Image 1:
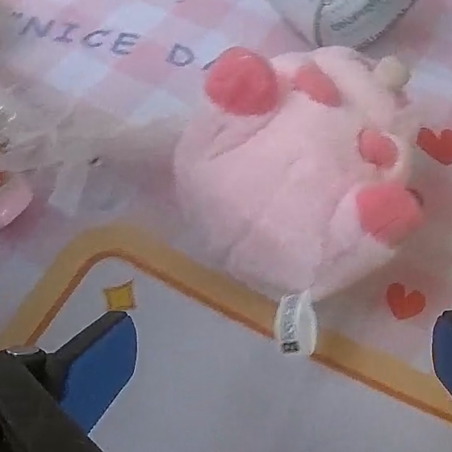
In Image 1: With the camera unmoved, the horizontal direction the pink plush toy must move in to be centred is left.
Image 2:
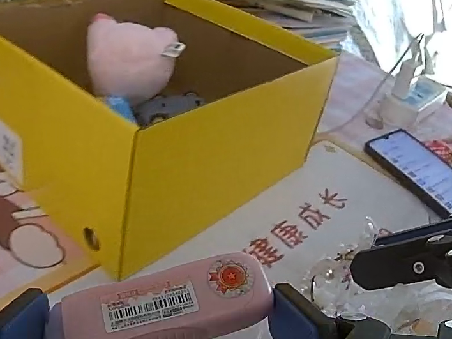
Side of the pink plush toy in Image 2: left.
